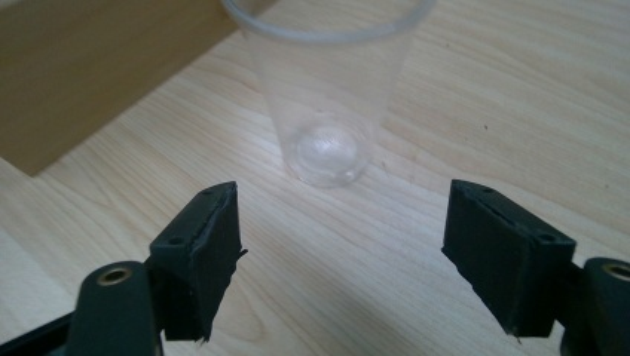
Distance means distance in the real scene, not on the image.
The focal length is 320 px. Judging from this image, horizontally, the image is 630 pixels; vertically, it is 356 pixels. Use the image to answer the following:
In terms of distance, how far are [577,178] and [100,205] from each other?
0.811ft

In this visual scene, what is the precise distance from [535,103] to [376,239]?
0.135 meters

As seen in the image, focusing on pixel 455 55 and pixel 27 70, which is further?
pixel 455 55

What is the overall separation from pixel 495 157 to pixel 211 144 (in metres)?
0.157

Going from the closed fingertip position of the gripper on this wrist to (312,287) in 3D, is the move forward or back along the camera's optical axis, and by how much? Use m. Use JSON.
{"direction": "forward", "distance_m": 0.029}

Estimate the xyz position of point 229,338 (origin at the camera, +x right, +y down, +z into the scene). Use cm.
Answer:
(-3.5, 6.6, 13.1)

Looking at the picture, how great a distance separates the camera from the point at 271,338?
131 millimetres

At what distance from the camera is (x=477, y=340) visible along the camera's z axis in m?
0.128

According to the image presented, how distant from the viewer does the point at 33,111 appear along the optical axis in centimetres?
16.1

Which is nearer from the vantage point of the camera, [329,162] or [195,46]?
[329,162]

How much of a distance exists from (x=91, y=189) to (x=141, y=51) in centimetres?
8.6

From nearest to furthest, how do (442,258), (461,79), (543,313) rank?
(543,313) → (442,258) → (461,79)

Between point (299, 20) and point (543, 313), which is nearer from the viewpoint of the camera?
point (543, 313)

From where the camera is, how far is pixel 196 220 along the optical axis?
76mm

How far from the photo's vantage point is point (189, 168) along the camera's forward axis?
17.7cm

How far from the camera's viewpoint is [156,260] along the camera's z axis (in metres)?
0.066

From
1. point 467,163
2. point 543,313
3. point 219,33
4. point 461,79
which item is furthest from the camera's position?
point 219,33

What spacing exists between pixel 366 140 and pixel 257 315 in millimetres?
94

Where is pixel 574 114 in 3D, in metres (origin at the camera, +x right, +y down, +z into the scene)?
(0.153, -0.037, 0.189)

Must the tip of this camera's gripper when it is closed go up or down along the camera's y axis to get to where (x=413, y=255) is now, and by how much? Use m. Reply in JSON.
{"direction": "down", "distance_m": 0.029}

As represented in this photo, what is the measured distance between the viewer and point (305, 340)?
13.0 centimetres

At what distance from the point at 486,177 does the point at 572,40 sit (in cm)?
14.7

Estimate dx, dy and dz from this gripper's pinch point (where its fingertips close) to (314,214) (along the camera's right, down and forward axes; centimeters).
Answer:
(-0.9, 1.2, 4.8)

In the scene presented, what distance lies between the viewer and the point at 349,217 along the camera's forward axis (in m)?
0.159

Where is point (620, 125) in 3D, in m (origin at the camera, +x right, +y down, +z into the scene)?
(0.174, -0.030, 0.183)

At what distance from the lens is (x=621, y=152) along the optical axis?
0.568 feet

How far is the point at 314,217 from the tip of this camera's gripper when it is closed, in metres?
0.049
